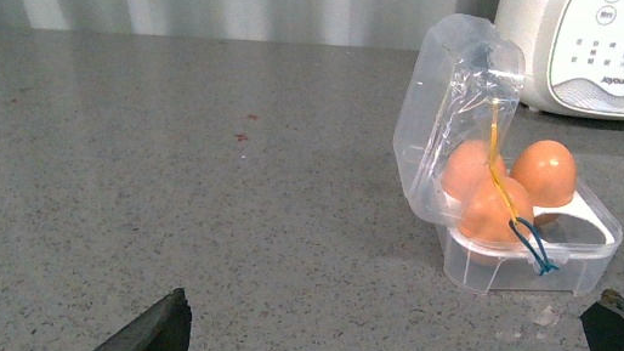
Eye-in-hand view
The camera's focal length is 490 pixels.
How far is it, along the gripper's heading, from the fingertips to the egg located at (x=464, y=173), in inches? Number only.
5.4
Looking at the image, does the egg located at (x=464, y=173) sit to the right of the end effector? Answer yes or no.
Yes
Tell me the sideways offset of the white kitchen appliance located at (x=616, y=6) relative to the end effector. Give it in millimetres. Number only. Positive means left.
-233
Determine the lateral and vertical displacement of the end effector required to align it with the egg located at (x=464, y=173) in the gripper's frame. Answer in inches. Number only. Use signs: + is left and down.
[-2.0, 1.4]
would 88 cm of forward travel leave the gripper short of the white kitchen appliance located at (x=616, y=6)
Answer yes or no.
No
